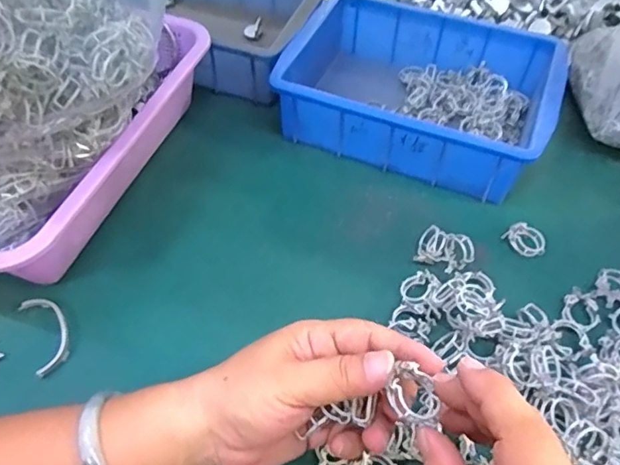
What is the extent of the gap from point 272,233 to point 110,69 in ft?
0.62

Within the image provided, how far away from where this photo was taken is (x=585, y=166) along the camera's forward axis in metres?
0.49

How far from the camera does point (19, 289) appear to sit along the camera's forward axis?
0.40 metres

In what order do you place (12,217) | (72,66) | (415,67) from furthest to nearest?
1. (415,67)
2. (12,217)
3. (72,66)

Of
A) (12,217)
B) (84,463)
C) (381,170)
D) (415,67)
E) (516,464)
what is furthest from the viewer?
(415,67)

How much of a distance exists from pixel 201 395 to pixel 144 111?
247mm

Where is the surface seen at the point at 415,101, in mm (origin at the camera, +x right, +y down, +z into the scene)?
(108, -134, 515)

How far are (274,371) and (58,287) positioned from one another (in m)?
0.24

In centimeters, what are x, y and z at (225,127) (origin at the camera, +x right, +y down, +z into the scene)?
(-8.6, -10.7, 51.1)

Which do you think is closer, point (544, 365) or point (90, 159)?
point (544, 365)

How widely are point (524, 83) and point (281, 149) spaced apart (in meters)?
0.26

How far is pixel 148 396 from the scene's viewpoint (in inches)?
10.52

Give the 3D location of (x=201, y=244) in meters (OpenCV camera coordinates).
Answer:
(-0.093, 0.010, 0.435)

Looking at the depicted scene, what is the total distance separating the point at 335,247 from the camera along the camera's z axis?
43.6cm

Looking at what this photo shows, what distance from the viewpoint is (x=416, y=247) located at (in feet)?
1.39

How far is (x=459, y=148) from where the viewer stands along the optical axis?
424 mm

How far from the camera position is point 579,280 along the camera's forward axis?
1.326 ft

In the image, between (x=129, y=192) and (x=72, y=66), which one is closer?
(x=72, y=66)

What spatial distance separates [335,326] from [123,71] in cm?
21.4

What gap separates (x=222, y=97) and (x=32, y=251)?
0.902 ft

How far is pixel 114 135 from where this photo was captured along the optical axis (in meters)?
0.38

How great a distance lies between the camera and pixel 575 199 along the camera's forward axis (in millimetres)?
464
